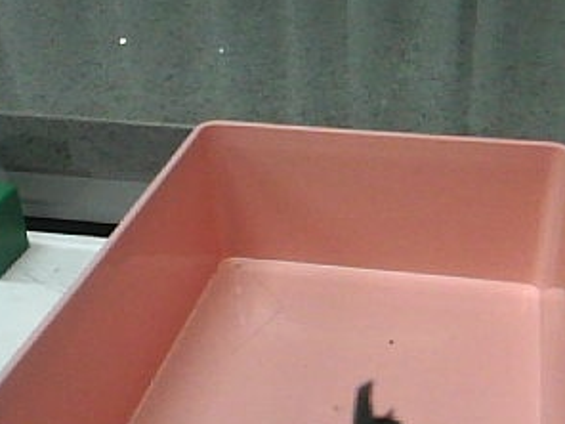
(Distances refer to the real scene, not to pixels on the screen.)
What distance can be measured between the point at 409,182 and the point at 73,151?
9.32 inches

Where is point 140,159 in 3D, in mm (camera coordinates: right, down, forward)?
(-98, -36, 654)

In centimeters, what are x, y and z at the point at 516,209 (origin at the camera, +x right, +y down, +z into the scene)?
(14.9, -0.2, 59.1)

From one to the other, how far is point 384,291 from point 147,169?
0.606 ft

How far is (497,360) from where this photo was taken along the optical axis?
547mm

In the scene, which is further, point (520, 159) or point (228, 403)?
point (520, 159)

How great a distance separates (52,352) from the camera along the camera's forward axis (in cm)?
42.7

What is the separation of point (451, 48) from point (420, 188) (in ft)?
0.683

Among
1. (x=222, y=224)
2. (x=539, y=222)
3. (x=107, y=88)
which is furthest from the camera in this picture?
(x=107, y=88)

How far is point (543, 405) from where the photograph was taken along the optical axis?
0.500 metres

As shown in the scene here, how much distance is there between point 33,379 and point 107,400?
0.077 meters

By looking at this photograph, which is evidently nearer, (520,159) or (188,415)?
(188,415)

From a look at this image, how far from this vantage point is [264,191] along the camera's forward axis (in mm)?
625

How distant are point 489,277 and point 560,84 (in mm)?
167

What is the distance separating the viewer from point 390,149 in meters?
0.592

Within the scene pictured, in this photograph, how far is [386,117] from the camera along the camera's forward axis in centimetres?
64.2

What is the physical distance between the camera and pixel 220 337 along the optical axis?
0.575 metres

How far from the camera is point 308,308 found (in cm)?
59.9

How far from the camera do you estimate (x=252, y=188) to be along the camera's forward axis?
0.626 m

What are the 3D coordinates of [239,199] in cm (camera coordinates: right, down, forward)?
(-2.9, -0.8, 63.2)

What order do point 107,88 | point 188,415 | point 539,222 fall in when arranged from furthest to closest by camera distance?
point 107,88 > point 539,222 > point 188,415

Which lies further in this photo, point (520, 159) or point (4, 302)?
point (4, 302)

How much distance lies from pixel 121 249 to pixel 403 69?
31.8cm
